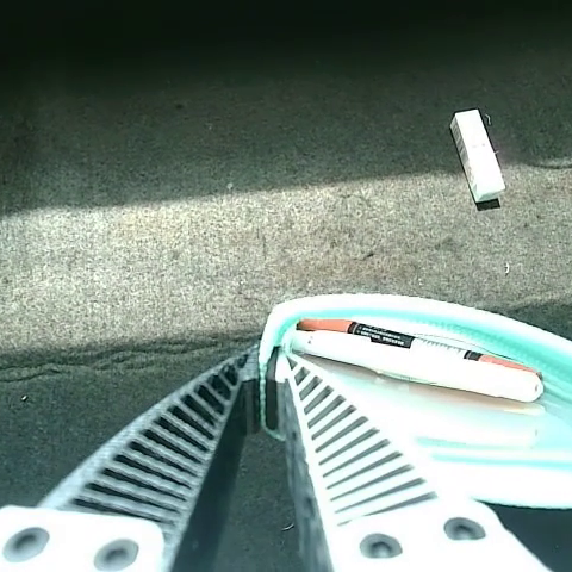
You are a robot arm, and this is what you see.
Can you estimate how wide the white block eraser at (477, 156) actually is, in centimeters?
2.0 centimeters
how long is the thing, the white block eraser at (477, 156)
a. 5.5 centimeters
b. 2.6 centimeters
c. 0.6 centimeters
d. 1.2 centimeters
a
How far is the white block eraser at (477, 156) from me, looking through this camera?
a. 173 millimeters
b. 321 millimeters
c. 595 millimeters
b
